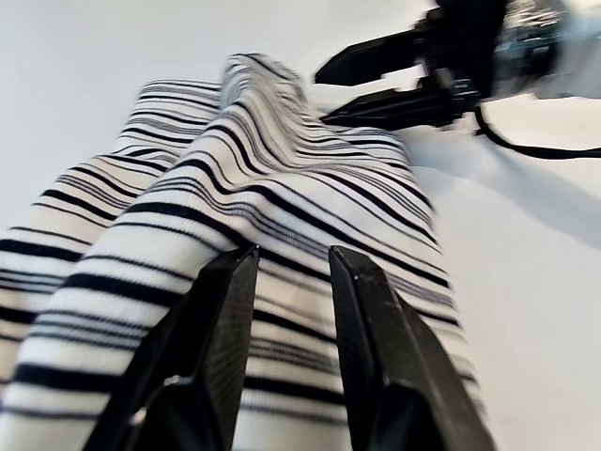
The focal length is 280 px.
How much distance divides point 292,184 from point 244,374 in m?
0.082

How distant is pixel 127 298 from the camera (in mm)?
79

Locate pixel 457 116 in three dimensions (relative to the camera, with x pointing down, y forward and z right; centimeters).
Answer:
(-8.6, 19.6, 10.7)

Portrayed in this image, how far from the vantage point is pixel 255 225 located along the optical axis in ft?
0.369

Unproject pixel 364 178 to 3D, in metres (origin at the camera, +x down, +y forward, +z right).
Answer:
(-0.034, 0.156, 0.034)

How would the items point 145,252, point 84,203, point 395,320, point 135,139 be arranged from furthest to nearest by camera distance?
point 135,139 → point 84,203 → point 145,252 → point 395,320

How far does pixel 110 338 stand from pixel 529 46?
257 mm

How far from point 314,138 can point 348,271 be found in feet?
0.468

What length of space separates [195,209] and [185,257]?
2.1 cm

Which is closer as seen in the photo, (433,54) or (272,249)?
(272,249)

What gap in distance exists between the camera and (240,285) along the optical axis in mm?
76

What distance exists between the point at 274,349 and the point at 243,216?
0.051 m

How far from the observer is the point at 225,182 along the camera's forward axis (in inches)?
4.67

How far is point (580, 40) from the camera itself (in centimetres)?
16.3

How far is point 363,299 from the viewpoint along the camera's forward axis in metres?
0.065

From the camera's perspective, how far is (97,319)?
0.076 meters

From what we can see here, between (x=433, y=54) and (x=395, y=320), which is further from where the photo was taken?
(x=433, y=54)

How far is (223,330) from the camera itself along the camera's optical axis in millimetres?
63

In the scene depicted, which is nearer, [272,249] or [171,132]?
[272,249]

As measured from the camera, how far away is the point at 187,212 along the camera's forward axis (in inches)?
3.88

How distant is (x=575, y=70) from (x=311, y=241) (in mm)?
206

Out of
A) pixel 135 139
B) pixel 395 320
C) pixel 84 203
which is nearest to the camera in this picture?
pixel 395 320

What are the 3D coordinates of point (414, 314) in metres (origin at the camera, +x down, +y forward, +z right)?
(0.017, 0.065, 0.026)
